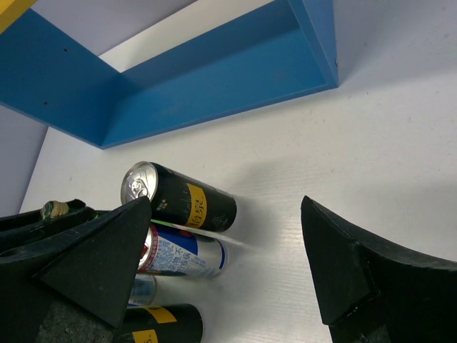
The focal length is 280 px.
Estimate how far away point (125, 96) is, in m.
0.63
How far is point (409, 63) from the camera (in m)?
0.32
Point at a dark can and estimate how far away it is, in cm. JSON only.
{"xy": [183, 200], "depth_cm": 29.1}
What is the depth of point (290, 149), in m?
0.37
